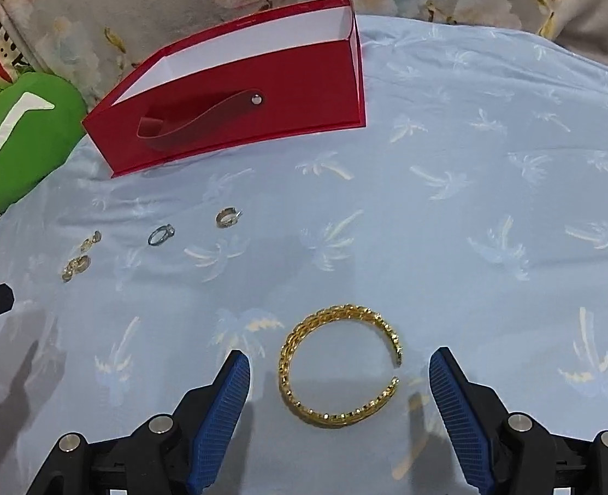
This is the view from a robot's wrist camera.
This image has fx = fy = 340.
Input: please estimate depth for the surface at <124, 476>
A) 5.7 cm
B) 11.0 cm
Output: A) 5.7 cm
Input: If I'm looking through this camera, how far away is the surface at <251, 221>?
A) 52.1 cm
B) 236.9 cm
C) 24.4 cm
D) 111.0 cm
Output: C) 24.4 cm
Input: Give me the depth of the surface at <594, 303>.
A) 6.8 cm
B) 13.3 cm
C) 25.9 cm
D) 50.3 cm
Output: B) 13.3 cm
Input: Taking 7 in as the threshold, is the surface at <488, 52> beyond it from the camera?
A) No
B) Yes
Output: B) Yes
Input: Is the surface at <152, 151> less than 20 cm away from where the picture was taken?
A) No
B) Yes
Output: A) No
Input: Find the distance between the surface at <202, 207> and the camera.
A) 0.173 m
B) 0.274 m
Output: B) 0.274 m
